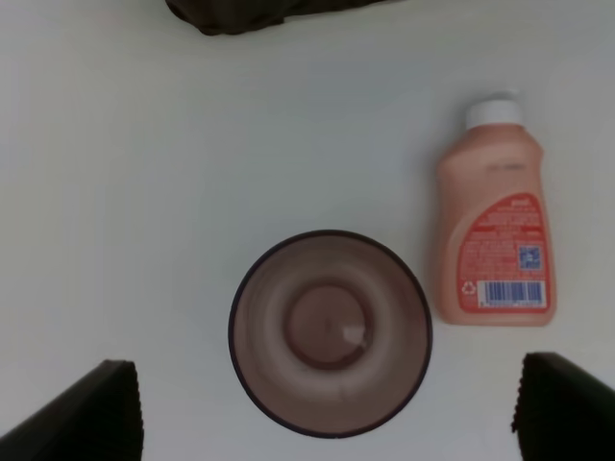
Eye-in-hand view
Which way, left or right, would the pink bottle located at (496, 278) travel in the picture if someone kicked it straight away from the mauve cup located at (330, 324)?
Right.
To widen the gap between the mauve cup located at (330, 324) and the pink bottle located at (496, 278) by moving only the pink bottle located at (496, 278), should it be shoved left or right in the image?
Right.
